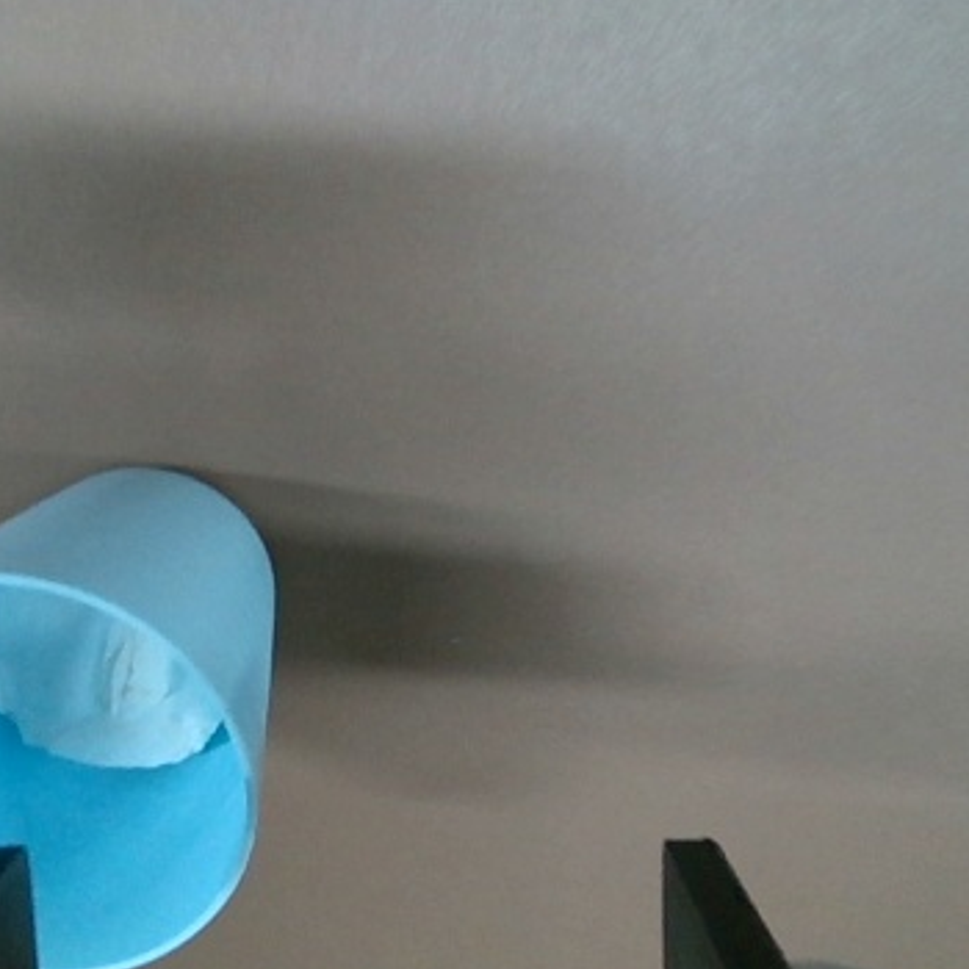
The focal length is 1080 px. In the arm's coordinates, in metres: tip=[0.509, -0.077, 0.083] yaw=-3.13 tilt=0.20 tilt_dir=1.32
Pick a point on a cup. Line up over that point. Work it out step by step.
Cup: at (42, 726)
Where the gripper would land: (388, 620)
Offset right in the picture ≈ -0.073 m
Offset up in the picture ≈ -0.016 m
Picture right, in the arm's axes = (cos(yaw), sin(yaw)) = (cos(-3.13), sin(-3.13)) = (-1.000, -0.012)
Picture up, in the arm's axes = (-sin(yaw), cos(yaw)) = (0.012, -1.000)
Move = offset right × picture right + offset up × picture up = -0.073 × (-1.000, -0.012) + (-0.016) × (0.012, -1.000) = (0.073, 0.017) m
Goal = tip + move = (0.509, -0.077) + (0.073, 0.017) = (0.582, -0.060) m
Distance to move = √(0.073² + 0.017²) = 0.075 m
Lined up already (within 0.02 m)? 0.075 ≥ 0.02, so no
